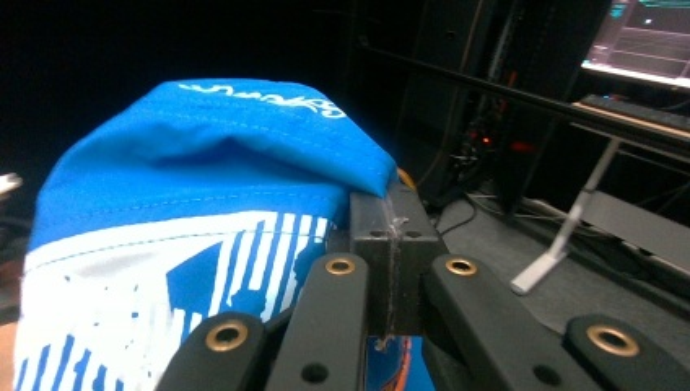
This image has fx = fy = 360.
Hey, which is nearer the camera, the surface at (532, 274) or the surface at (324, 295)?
The surface at (324, 295).
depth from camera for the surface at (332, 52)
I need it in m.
1.48 m.
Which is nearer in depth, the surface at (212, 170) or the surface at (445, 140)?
The surface at (212, 170).
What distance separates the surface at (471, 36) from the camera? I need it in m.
1.29 m.
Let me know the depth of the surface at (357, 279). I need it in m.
0.07 m.
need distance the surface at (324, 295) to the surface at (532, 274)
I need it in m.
1.71 m.
